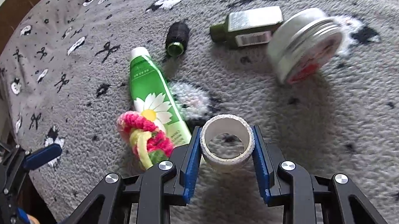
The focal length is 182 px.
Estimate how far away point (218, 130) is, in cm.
12.2
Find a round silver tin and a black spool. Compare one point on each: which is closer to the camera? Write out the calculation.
Round silver tin: pixel (306, 45), depth ≈ 10.7 cm
Black spool: pixel (177, 37), depth ≈ 19.5 cm
Compare the depths: 10.7 < 19.5
Closer: round silver tin
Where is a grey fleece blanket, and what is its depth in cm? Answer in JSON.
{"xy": [328, 130], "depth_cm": 12.2}
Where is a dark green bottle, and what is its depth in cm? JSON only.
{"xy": [249, 27], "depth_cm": 17.4}
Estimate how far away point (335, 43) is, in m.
0.121
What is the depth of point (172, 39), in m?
0.196
